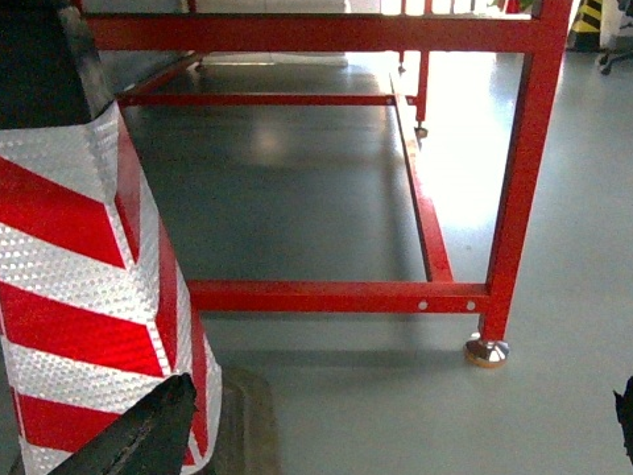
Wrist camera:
The distance from the camera to the spot at pixel (410, 129) is 170.1 cm.
The spot at pixel (139, 223) has a depth from the camera of 56.5 cm.
The spot at pixel (27, 180) appears at a camera distance of 49.0 cm.
The distance between the lens and the spot at pixel (8, 224) is 50.2 cm.
In the comparison between the spot at pixel (549, 23) and the spot at pixel (95, 94), the closer to the camera is the spot at pixel (95, 94).
Measured in 3D, the distance from the spot at pixel (139, 223) to the spot at pixel (8, 224) is 11.4 cm.
The spot at pixel (66, 28) lies at roughly 47.0 cm from the camera.
